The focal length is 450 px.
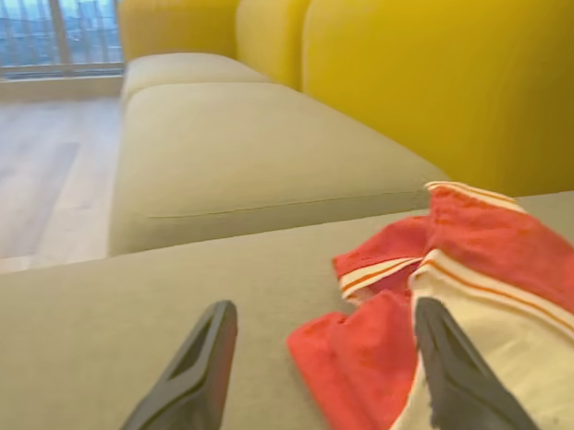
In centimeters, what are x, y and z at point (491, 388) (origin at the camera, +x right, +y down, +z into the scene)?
(3.5, 3.0, 7.2)

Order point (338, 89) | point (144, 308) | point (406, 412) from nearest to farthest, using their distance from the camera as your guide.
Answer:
point (406, 412), point (144, 308), point (338, 89)

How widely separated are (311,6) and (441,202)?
59.77 inches

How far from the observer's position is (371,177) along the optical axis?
74.4 centimetres

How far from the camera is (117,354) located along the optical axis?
297mm

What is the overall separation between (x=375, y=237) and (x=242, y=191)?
390mm

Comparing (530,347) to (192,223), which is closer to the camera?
(530,347)

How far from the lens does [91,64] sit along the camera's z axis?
381.3 centimetres

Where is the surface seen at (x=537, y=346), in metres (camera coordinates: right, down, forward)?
(0.115, 0.060, 0.193)

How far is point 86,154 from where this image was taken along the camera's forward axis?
2211 millimetres

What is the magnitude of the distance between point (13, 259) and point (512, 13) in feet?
4.226

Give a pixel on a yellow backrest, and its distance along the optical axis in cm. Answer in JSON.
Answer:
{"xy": [489, 62], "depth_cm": 74.2}

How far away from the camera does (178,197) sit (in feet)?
2.213

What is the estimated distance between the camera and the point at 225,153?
2.623 ft

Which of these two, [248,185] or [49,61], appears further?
[49,61]

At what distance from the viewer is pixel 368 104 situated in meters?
1.172

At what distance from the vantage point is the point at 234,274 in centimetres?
38.9

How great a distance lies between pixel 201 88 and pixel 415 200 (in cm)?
94.6
